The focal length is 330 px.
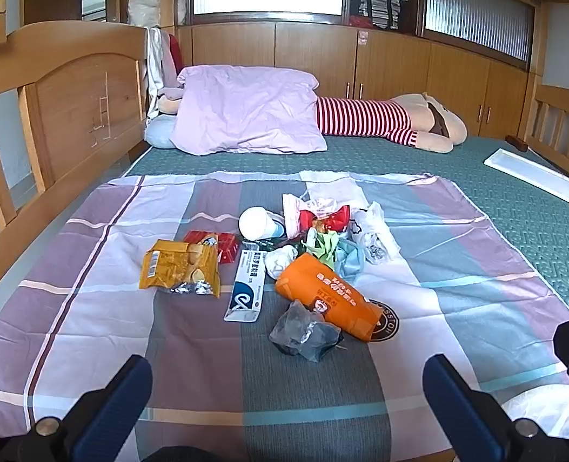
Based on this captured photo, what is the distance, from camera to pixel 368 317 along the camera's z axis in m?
0.395

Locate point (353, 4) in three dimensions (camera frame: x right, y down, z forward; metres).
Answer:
(0.347, -1.178, 1.391)

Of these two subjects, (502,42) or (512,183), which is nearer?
(512,183)

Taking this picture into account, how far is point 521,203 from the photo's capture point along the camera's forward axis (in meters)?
0.815

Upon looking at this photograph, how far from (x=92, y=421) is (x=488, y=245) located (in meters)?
0.708

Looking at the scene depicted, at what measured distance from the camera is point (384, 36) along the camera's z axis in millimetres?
1347

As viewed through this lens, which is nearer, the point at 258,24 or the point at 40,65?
the point at 40,65

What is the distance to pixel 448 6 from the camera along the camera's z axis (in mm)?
1269

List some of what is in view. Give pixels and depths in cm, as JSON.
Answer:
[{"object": "trash", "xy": [295, 269], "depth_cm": 42.7}, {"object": "orange pack", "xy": [327, 296], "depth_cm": 40.5}, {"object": "grey wad", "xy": [306, 332], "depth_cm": 35.1}]

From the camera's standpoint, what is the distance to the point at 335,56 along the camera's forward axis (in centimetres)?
140.1

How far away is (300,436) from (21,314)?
0.434 meters

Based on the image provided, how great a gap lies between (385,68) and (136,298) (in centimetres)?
150.2

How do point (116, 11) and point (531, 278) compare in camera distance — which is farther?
point (116, 11)

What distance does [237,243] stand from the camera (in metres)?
0.548

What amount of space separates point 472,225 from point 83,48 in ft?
3.302

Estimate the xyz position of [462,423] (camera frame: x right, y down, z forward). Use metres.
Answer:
(0.051, 0.053, 0.072)

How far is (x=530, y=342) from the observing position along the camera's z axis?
0.369m

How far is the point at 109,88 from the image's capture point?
0.812m
